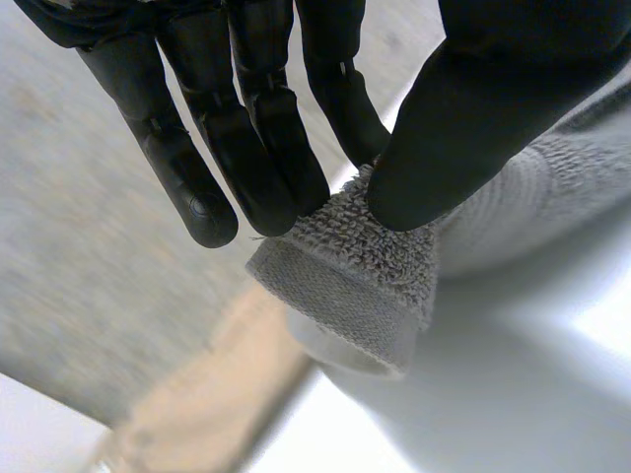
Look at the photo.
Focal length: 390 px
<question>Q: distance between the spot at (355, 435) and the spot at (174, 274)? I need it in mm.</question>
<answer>The real-world distance between the spot at (355, 435) and the spot at (174, 274) is approximately 443 mm.</answer>
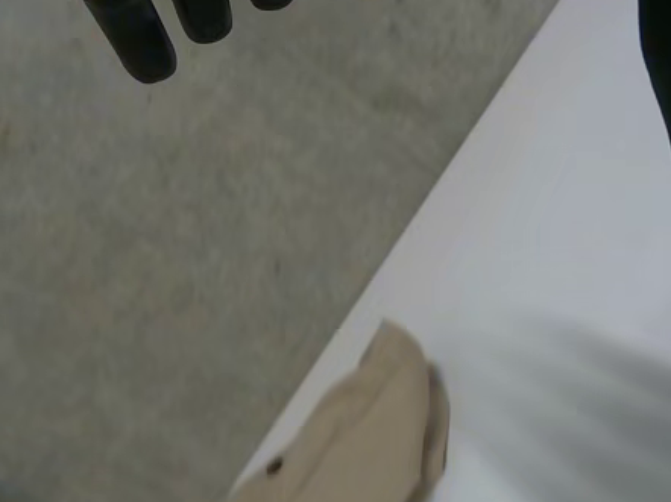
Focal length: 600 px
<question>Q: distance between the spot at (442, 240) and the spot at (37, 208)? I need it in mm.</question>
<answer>The real-world distance between the spot at (442, 240) and the spot at (37, 208) is approximately 409 mm.</answer>
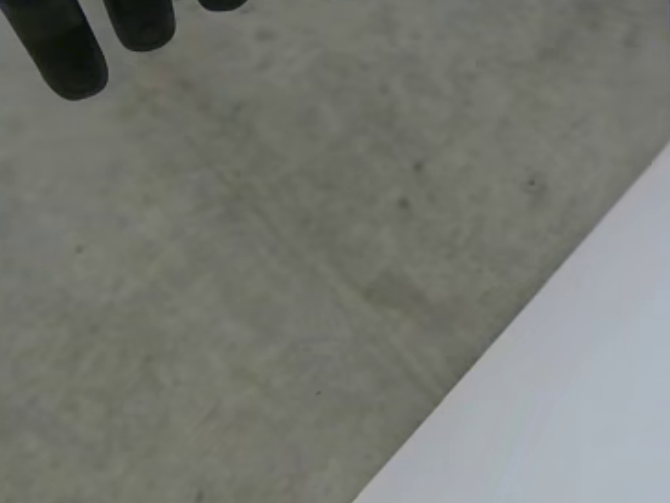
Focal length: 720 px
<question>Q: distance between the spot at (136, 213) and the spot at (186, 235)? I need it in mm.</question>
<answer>The real-world distance between the spot at (136, 213) and the spot at (186, 235) is approximately 45 mm.</answer>
